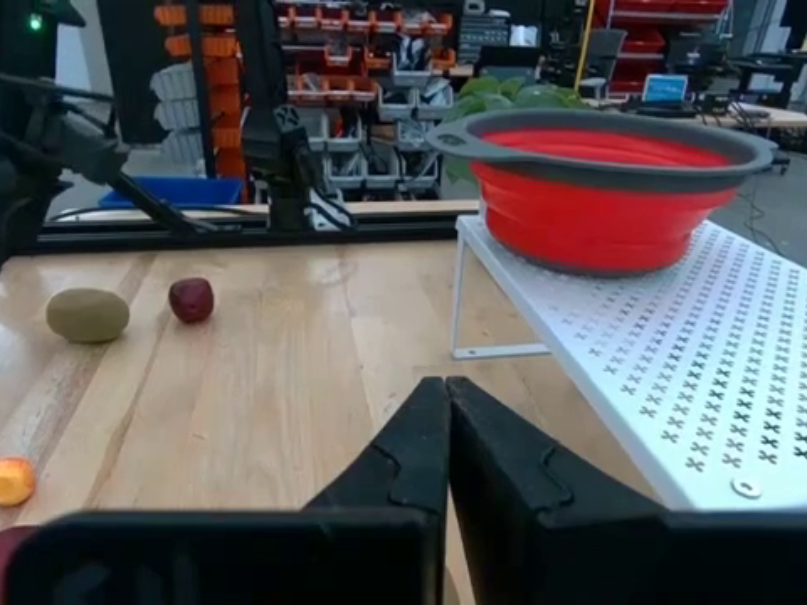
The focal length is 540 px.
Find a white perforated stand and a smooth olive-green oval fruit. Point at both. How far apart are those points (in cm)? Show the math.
White perforated stand: pixel (747, 372), depth ≈ 26.1 cm
Smooth olive-green oval fruit: pixel (86, 310), depth ≈ 50.1 cm
Gap in the image plane ≈ 45.7 cm
Depth gap = 50.1 − 26.1 = 24.0 cm
Distance = √(gap in the image plane² + depth gap²) = √(45.7² + 24.0²) = 51.6 cm
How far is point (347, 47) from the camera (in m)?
2.240
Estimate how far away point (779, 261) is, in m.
0.391
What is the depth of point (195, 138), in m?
2.761
